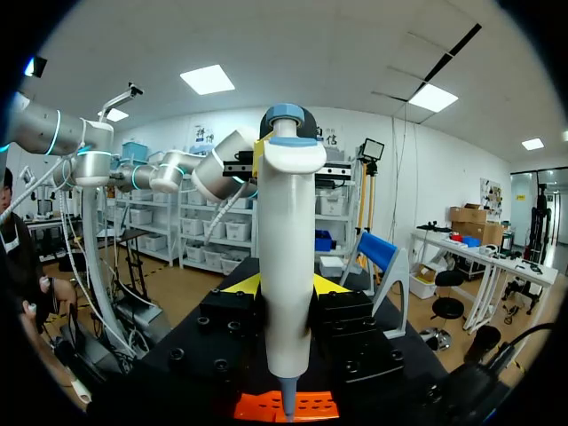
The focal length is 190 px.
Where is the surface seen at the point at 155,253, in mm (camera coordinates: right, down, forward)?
(-2163, 747, 2444)

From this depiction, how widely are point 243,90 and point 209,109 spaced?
940 millimetres

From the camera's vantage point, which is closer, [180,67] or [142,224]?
[180,67]

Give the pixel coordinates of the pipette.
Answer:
[285,204]

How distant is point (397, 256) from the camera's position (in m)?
0.364

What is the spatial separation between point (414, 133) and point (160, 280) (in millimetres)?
4510

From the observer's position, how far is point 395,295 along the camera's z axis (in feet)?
6.335

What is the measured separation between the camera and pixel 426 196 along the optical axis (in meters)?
2.554

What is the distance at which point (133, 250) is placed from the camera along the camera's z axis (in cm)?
253.9

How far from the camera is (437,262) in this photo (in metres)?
2.412

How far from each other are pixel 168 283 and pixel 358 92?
11.584ft

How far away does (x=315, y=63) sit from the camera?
160.9cm

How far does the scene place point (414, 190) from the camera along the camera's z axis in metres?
2.572

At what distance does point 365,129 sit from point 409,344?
2946 millimetres

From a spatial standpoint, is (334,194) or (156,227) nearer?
(334,194)

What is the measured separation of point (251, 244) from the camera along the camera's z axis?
2.271 m

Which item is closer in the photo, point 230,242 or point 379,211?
point 230,242

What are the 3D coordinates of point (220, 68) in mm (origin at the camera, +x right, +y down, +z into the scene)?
(-797, -1643, 1659)
